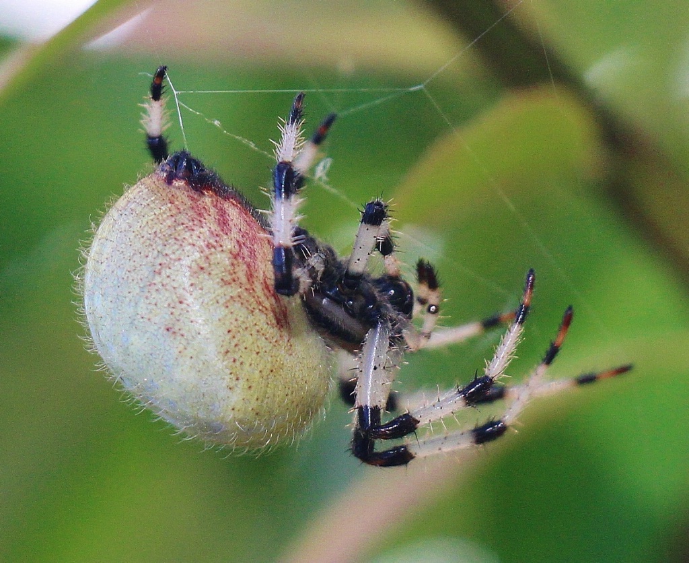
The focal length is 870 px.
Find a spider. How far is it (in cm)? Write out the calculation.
Location: (276, 310)
Edge pixels: (94, 236), (620, 372)
Size in the image = √((620 − 94)² + (372 − 236)²) = 543 px
Actual size ≈ 3.0 cm
Distance = focal length × actual size / size in the image = 870 × 3.0 / 543 = 4.8 cm
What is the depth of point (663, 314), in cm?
5.4
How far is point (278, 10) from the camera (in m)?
0.060
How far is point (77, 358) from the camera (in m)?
0.062
